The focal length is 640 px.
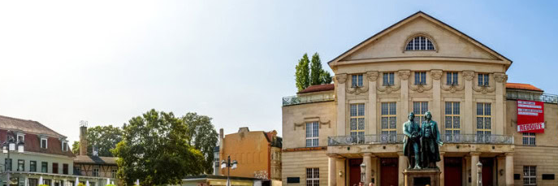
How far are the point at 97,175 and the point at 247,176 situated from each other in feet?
64.2

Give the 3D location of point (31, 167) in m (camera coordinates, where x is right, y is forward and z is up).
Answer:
(-22.84, 62.16, -6.93)

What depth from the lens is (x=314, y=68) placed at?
77409 millimetres

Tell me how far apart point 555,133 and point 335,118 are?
791 inches

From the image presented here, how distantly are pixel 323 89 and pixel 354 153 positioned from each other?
34.9 ft

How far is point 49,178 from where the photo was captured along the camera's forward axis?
57.1 meters

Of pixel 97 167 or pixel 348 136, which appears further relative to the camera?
pixel 97 167

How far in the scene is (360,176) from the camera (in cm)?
5448

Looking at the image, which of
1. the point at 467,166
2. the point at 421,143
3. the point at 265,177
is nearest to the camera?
the point at 421,143

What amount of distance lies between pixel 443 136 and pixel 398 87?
5690mm

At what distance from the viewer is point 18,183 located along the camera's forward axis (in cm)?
5039

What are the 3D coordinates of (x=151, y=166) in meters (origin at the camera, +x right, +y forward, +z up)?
(-10.52, 54.84, -6.10)

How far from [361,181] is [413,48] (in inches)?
497

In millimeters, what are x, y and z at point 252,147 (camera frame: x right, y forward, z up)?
(-2968, 74484, -6264)

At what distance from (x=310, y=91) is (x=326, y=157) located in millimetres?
7777

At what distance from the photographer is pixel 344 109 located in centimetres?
5451

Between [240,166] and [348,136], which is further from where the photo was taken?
[240,166]

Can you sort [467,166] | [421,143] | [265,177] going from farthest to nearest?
[265,177] → [467,166] → [421,143]

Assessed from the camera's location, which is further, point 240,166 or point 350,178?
point 240,166

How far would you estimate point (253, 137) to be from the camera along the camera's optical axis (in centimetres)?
7465

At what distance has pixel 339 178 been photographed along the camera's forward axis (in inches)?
2149

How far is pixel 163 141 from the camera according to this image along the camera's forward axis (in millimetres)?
55582

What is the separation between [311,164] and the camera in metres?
57.3
